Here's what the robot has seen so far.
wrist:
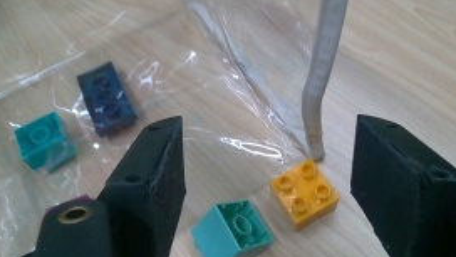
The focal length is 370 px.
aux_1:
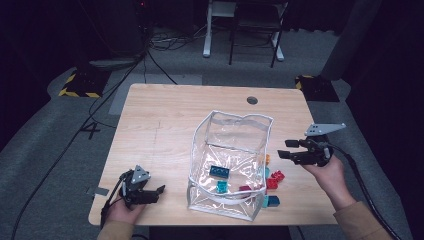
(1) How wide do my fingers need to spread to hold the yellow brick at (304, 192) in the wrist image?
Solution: Best guess: 3.1 centimeters.
